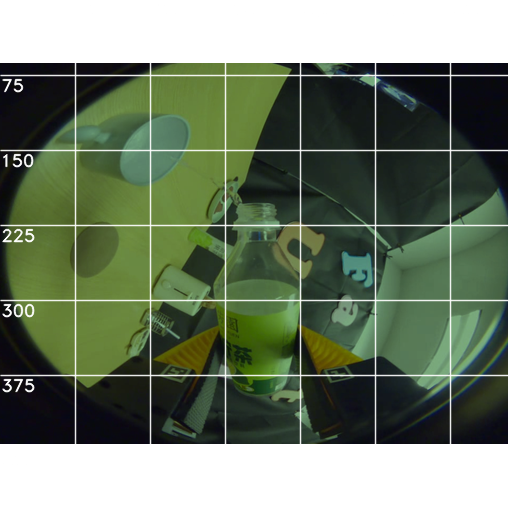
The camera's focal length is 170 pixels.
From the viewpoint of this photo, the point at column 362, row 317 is 1034 millimetres away.
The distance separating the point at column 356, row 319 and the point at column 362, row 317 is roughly 86 millimetres.
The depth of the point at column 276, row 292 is 101 millimetres.
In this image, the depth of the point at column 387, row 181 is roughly 730 millimetres.
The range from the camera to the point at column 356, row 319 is 1009 millimetres.
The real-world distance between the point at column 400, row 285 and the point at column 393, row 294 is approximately 255 millimetres.
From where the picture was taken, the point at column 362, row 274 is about 1072 millimetres away.
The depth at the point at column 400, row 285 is 1444 millimetres.
